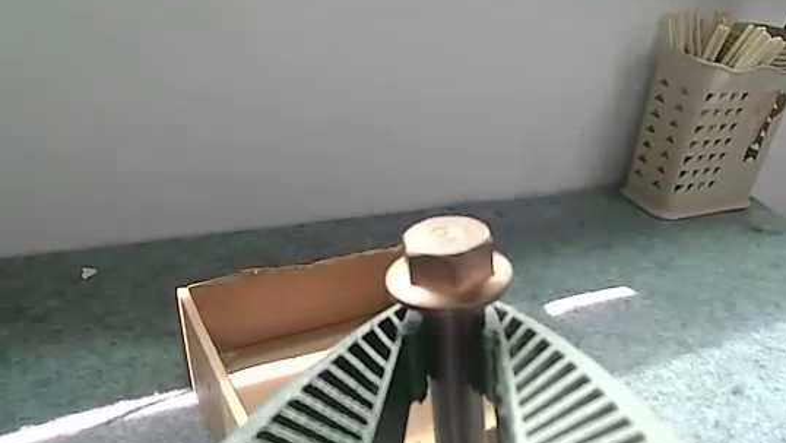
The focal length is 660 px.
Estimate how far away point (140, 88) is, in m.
0.42
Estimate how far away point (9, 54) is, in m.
0.38
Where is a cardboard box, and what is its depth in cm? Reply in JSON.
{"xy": [257, 326], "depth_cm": 38.9}
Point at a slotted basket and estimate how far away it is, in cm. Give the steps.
Location: (712, 116)
Opposite edges: (687, 217), (728, 68)
Apparent span = sqrt((728 - 687)**2 + (217 - 68)**2) = 155 px
Real span ~ 15.6 cm
Distance = focal length * real span / apparent span = 660 * 15.6 / 155 = 66.4 cm
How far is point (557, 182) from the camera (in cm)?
66.6
